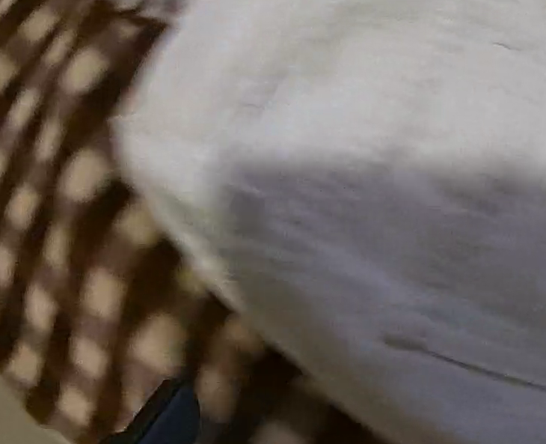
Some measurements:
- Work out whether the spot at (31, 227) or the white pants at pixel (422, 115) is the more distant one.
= spot at (31, 227)
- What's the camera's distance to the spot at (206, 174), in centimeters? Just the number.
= 13.0
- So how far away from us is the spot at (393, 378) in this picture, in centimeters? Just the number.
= 12.6
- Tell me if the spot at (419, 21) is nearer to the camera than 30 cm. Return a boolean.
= true
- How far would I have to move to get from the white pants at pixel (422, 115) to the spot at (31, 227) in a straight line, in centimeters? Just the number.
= 14.7
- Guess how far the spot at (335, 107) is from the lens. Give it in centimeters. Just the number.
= 12.8
